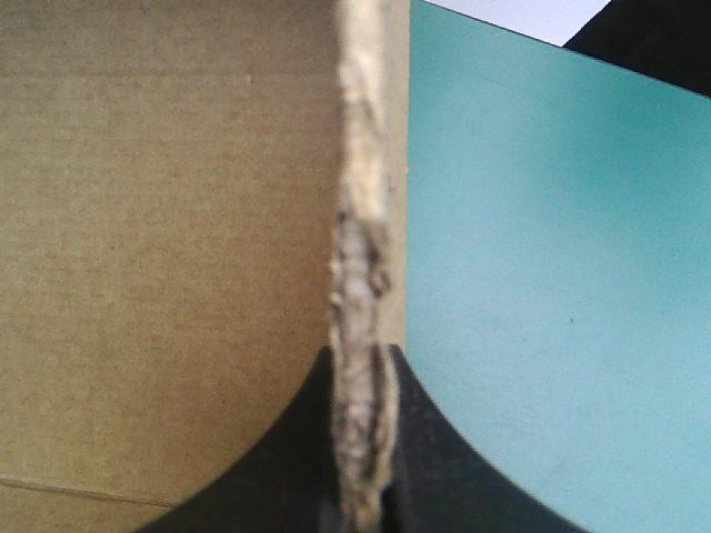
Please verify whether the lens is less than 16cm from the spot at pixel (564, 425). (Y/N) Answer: N
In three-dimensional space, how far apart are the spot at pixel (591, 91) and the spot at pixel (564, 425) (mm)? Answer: ~264mm
